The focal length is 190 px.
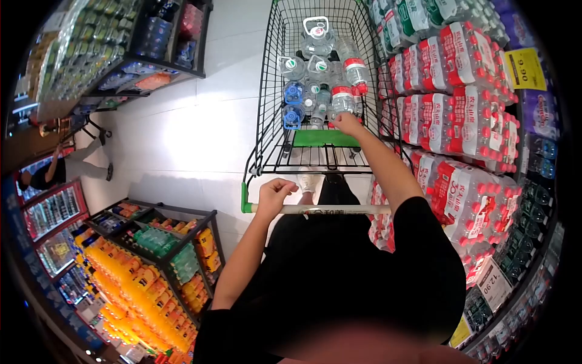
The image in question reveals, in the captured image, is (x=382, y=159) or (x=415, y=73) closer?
(x=382, y=159)

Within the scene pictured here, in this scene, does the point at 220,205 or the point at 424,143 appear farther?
the point at 220,205

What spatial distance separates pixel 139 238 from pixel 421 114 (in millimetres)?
2009

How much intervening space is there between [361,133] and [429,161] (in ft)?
1.32

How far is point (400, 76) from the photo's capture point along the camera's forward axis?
776 millimetres

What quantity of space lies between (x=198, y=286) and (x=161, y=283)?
0.47m

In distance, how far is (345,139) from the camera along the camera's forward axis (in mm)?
667

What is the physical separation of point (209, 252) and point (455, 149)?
183.4cm

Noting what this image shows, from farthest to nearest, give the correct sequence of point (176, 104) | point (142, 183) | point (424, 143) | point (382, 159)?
point (142, 183)
point (176, 104)
point (424, 143)
point (382, 159)

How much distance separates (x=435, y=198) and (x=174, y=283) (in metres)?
1.67

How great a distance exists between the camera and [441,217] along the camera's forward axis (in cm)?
47.4

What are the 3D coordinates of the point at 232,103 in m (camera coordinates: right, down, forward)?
(-0.431, -0.632, 1.417)

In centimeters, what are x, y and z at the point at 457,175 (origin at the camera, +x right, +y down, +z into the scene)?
(55.6, -1.2, 40.4)

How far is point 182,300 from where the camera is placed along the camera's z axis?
110.7 centimetres

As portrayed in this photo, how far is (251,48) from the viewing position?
1.15 metres

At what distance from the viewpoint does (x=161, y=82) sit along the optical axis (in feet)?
3.91

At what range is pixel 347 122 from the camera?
51.5 cm

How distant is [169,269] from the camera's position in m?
1.03

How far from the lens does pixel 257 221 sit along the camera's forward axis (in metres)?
0.45

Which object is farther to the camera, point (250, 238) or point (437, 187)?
point (437, 187)

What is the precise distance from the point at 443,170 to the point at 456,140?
129 millimetres

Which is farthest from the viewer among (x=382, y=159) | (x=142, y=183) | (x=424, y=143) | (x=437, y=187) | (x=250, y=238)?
(x=142, y=183)

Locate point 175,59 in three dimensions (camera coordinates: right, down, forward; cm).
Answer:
(-77.3, -84.8, 94.1)
